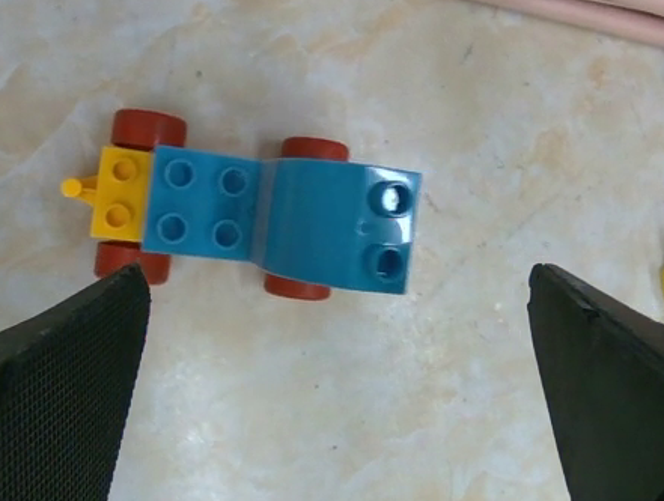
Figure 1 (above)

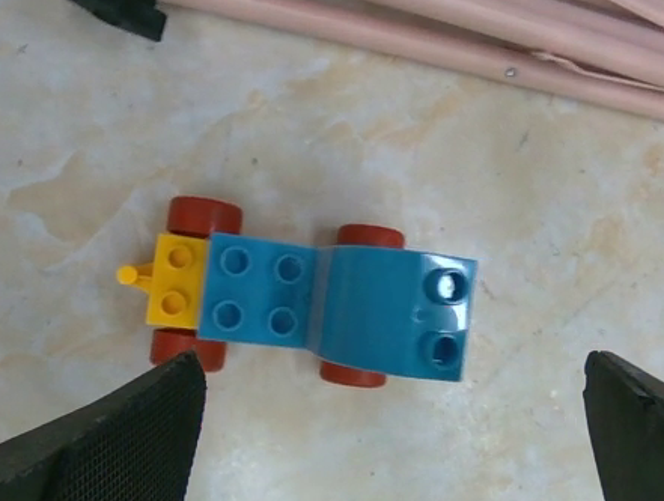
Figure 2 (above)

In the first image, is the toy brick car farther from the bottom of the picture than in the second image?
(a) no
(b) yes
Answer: (b) yes
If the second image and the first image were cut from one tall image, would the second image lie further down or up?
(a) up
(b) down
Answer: (a) up
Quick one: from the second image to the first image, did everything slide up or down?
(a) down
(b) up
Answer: (b) up
